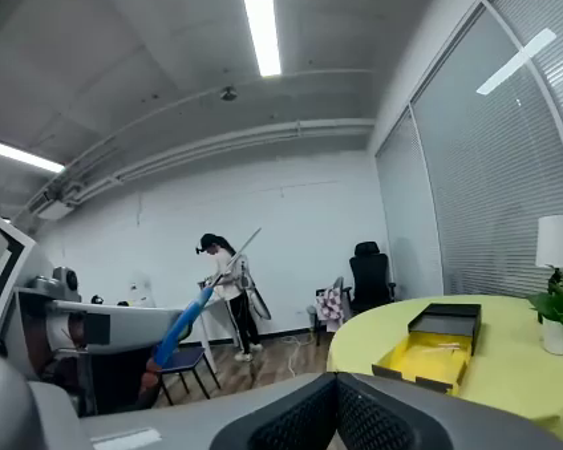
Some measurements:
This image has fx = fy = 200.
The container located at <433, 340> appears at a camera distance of 0.41 m.
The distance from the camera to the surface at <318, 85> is 2.50 m.
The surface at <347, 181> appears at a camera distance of 2.83 m.
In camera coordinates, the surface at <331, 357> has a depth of 0.56 m.
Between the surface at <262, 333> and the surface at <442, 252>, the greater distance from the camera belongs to the surface at <262, 333>.
